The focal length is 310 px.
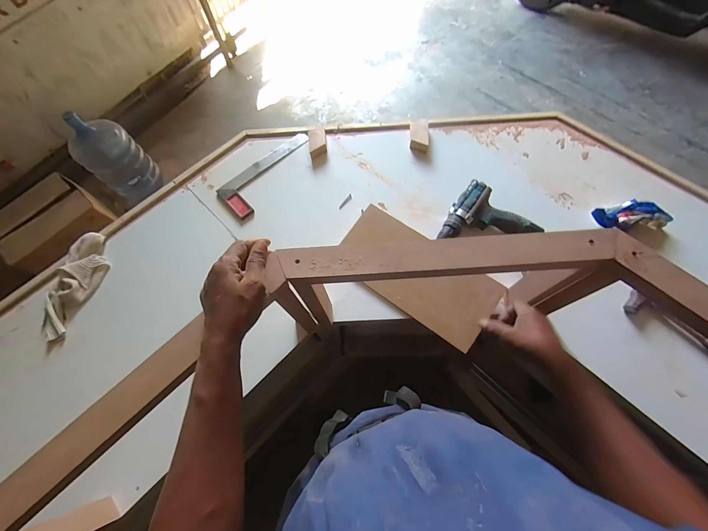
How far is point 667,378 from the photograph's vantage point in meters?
0.62

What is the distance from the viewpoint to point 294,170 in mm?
858

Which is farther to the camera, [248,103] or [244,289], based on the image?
[248,103]

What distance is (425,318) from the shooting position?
67.0 cm

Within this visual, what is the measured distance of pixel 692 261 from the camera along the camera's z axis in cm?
91.1

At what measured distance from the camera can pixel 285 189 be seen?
0.83 m

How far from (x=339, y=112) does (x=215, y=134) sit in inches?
33.02

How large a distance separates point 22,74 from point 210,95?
988mm

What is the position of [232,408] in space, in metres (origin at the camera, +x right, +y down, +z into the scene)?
(-0.130, 0.153, 0.327)

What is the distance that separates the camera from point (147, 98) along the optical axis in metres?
2.13

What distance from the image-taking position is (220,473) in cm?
29.1

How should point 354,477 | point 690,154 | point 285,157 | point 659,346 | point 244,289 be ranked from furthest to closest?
point 690,154 → point 285,157 → point 659,346 → point 244,289 → point 354,477

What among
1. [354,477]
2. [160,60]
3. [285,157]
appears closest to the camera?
[354,477]

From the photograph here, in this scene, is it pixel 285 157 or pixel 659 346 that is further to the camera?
pixel 285 157

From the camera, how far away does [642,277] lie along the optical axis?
0.40 m

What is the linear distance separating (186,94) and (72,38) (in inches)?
29.45

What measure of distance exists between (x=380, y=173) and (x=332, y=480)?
2.327 ft

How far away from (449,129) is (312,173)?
1.378 feet

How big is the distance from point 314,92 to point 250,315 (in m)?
2.29

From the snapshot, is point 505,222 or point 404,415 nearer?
point 404,415

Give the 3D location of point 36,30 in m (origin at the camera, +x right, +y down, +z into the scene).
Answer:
(-1.591, -1.182, 1.536)

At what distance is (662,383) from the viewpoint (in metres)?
0.62

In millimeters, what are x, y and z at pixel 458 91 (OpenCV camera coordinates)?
(702, -1163, 2049)
